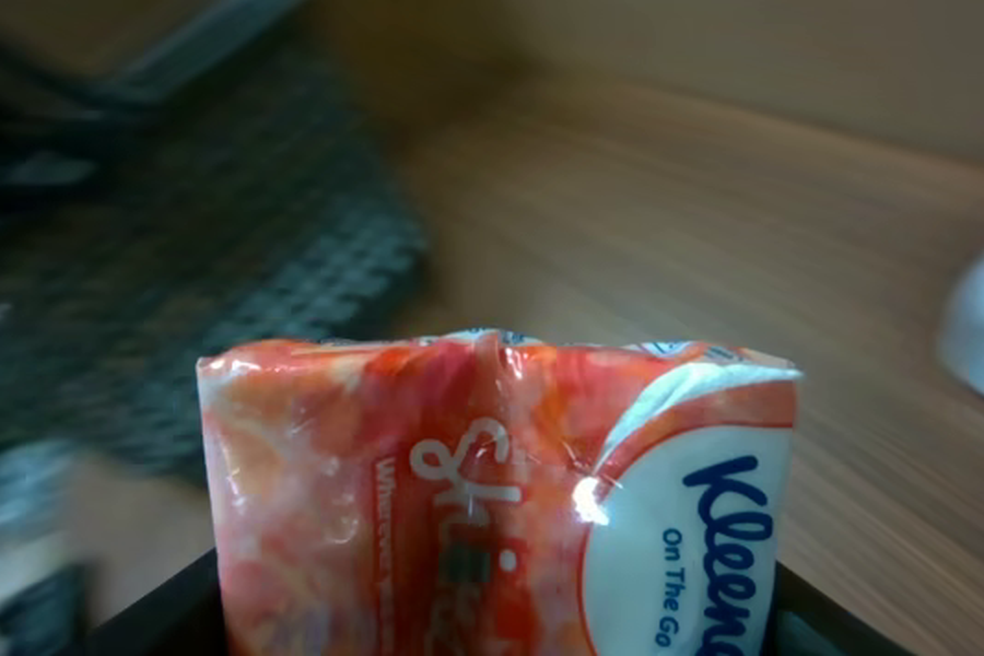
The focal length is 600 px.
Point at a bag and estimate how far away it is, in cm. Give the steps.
Location: (494, 492)
Opposite edges: (210, 492), (780, 492)
Span in pixels = 780 - 210 = 570 px
Actual span ≈ 6.3 cm
Depth = focal length × actual span / span in pixels = 600 × 6.3 / 570 = 6.6 cm
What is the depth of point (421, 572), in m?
0.070
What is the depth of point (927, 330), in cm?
34.6
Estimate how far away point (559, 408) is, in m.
0.067
